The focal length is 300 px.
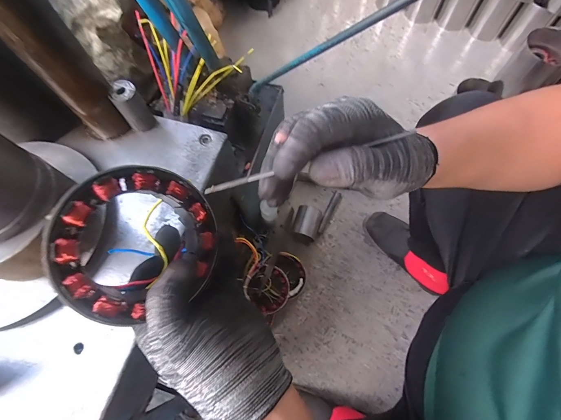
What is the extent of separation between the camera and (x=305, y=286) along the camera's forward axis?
0.81 m

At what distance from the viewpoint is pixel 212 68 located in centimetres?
56.9

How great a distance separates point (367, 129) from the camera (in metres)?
0.22

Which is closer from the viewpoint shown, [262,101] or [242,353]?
[242,353]

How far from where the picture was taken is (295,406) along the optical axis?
0.23 metres

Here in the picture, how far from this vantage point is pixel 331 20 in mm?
1212

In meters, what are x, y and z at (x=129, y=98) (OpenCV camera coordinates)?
(-0.212, -0.157, 0.429)

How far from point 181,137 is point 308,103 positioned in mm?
674

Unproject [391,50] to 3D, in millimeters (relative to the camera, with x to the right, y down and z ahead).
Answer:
(416, -602, 1144)

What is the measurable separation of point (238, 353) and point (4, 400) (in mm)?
363

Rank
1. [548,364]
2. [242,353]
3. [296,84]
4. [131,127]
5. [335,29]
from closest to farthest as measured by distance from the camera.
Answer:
[242,353], [548,364], [131,127], [296,84], [335,29]

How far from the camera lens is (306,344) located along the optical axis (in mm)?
762

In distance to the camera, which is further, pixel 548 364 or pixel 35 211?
pixel 35 211

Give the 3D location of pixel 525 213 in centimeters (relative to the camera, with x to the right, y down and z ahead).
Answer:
(32.9, 0.4, 40.9)

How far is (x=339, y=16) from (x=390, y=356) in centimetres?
123.5

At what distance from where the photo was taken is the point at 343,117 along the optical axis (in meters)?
0.21

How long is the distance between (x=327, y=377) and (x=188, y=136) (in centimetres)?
63.6

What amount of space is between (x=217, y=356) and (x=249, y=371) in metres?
0.03

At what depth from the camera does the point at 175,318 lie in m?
0.20

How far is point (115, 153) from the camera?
47.6cm

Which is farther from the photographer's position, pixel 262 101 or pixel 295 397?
pixel 262 101

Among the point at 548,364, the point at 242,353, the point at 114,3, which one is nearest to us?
the point at 242,353

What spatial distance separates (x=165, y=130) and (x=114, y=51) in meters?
0.24
